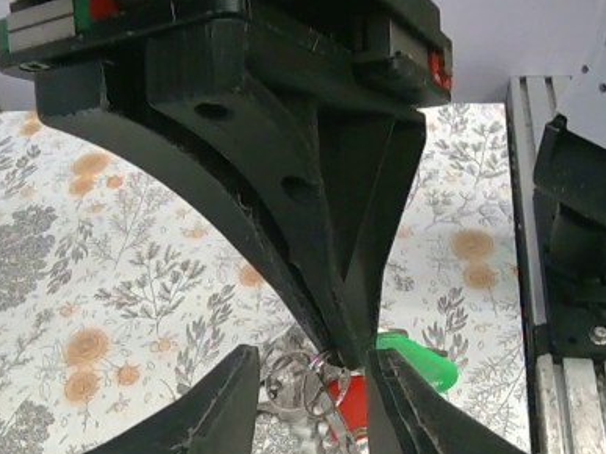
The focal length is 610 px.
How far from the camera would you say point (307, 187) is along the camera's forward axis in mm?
138

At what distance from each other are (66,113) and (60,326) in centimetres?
47.6

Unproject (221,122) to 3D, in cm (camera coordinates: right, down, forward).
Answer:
(-1.5, -1.9, 11.6)

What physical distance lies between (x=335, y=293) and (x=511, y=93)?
64.2cm

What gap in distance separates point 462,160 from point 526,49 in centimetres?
19.2

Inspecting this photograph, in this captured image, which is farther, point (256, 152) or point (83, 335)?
point (83, 335)

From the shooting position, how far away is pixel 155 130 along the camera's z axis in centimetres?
12.5

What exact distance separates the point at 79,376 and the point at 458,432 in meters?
0.476

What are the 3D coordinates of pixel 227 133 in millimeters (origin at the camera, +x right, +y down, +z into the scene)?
(-14, -18, 121)

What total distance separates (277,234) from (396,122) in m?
0.048

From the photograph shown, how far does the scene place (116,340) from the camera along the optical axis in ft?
1.732

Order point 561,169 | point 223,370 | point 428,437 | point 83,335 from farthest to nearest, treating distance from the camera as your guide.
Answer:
point 83,335 > point 561,169 > point 223,370 > point 428,437

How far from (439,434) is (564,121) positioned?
38.6cm

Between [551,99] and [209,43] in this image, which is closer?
[209,43]

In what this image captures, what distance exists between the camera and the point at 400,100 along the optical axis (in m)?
0.168

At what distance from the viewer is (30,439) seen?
464 millimetres

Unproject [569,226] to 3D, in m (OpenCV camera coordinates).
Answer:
(0.209, 0.000, 0.471)

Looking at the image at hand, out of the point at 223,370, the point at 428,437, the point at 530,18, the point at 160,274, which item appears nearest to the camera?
the point at 428,437

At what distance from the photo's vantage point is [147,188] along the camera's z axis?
68.4cm

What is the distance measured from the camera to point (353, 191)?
17.1cm

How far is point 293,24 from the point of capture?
120 mm

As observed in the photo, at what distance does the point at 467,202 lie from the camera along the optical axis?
23.58 inches

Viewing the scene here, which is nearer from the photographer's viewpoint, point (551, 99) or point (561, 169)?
point (561, 169)
